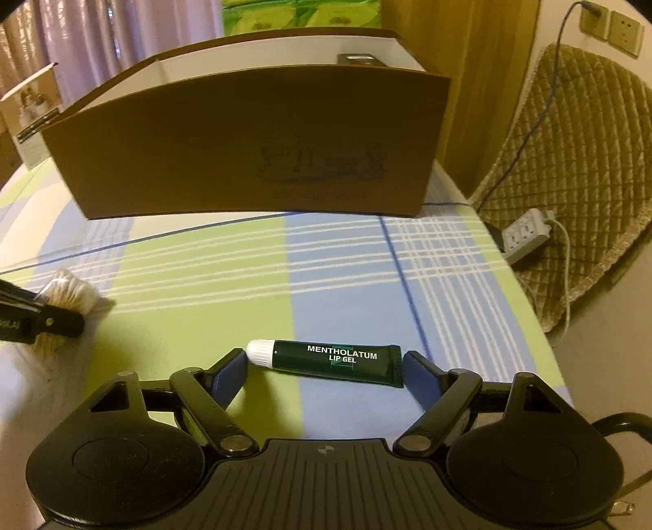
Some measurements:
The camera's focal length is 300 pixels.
Operator: i need the depth for the lip gel tube @ <334, 361>
Robot: Looks like 5.5 in.
Operator: What's the camera's distance to the surface at <450, 143>?
Robot: I'd estimate 27.2 in.
Operator: What distance is there between the surface at <450, 143> and the lip gel tube @ <334, 361>?
Robot: roughly 29.6 in
Operator: Looking from the camera, how much further away is the surface at <136, 274> than the surface at <89, 390>?
Robot: About 2.4 in.
